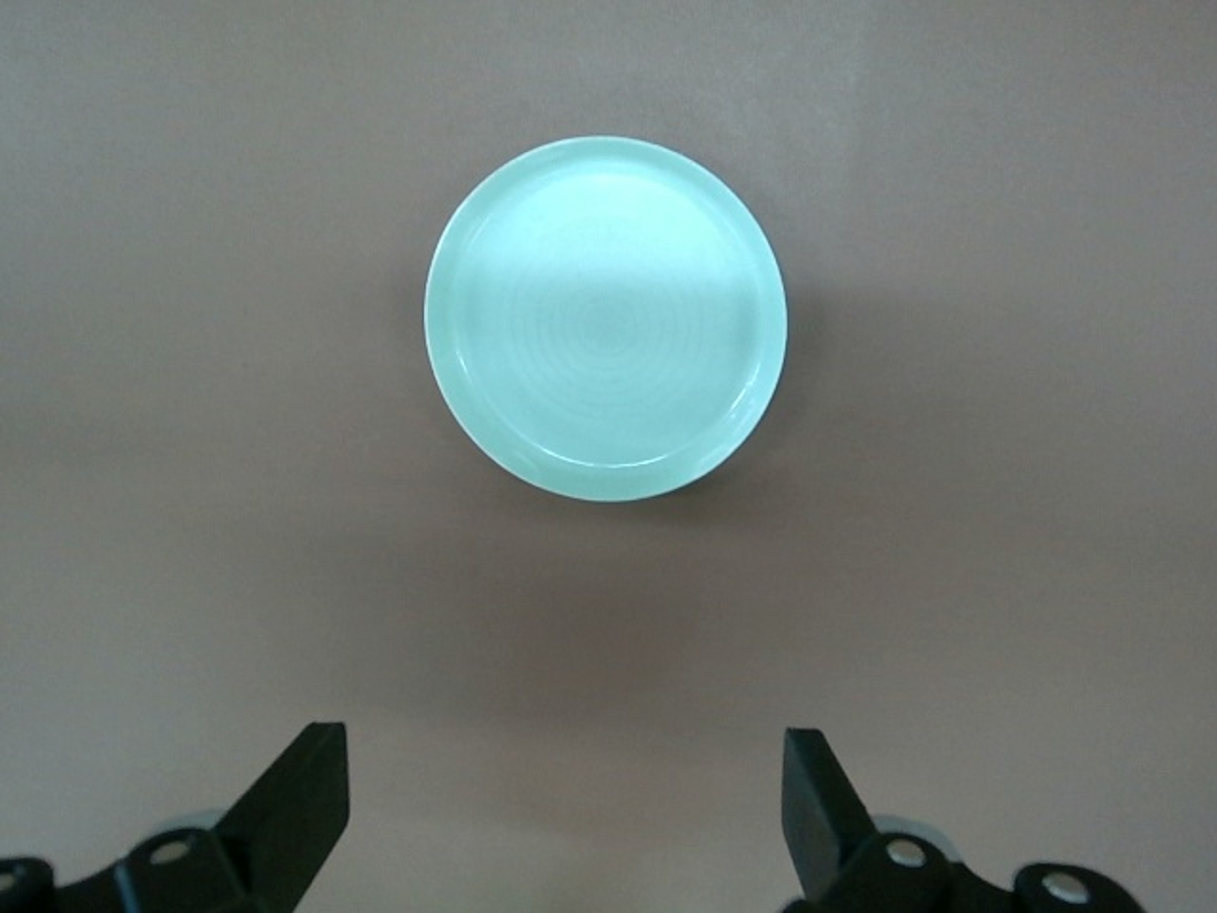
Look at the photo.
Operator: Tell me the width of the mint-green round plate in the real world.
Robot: Approximately 18.8 cm.
